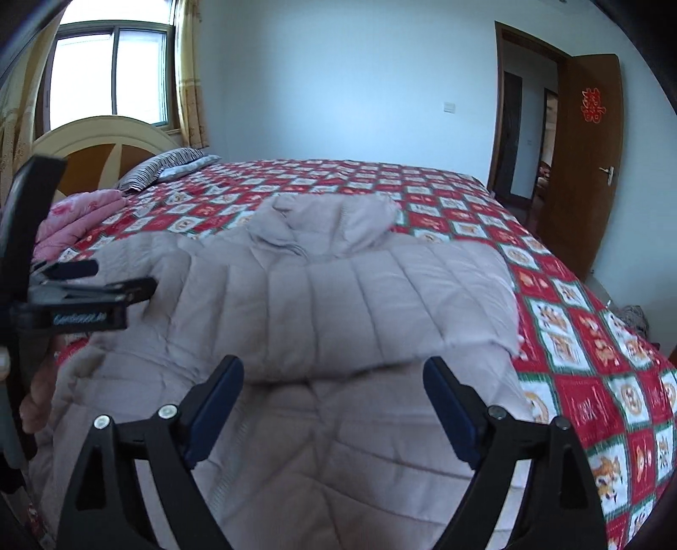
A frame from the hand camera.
Depth to point (246, 426), please. Report lengths in centimetres. Answer in JSON.
=> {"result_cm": 16.7}
How far would I have to move to get from point (465, 286) to point (312, 287) in a straight line? Report lengths in centimetres. Answer in JSON.
=> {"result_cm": 15.4}
Point (179, 169) is how far from the camera? Report lengths in centimetres. Answer in JSON.
=> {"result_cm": 116.0}
Point (312, 287) is how far from the camera? Report lengths in centimetres. Answer in JSON.
=> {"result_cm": 25.7}
Tell me the distance from the viewpoint to point (118, 359). Report lengths in centimetres. Answer in JSON.
=> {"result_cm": 17.3}
